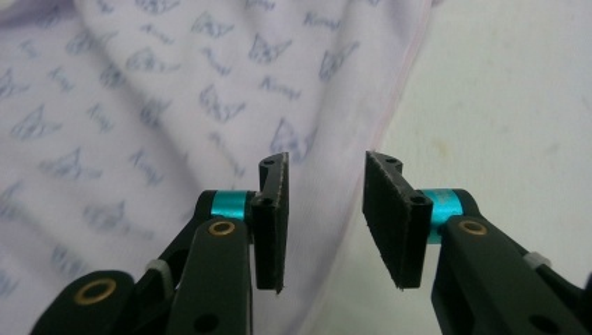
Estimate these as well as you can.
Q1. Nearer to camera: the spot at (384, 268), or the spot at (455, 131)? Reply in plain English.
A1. The nearer one is the spot at (384, 268).

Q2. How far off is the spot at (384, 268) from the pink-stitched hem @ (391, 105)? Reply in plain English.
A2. Estimated: 0.092 meters.

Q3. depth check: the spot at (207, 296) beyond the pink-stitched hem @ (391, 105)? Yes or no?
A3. no

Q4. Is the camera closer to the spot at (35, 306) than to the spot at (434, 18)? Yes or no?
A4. yes

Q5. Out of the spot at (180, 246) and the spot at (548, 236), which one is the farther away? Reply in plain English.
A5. The more distant is the spot at (548, 236).

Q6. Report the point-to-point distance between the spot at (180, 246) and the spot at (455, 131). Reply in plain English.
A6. 0.149 meters or so.

